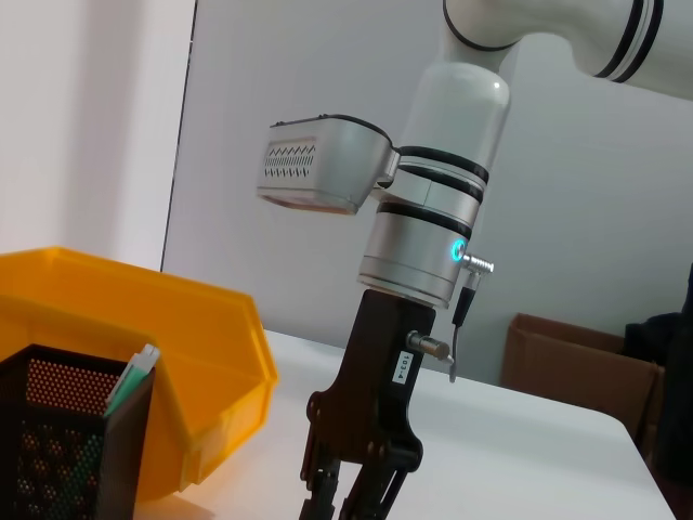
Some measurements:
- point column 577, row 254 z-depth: 2.724 metres
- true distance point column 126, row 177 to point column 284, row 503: 0.436 metres
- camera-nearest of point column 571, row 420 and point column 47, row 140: point column 47, row 140
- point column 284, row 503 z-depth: 0.460 metres
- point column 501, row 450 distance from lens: 0.612 metres
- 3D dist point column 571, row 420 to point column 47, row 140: 0.600 metres
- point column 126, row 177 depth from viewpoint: 0.744 metres
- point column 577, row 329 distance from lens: 2.782 metres
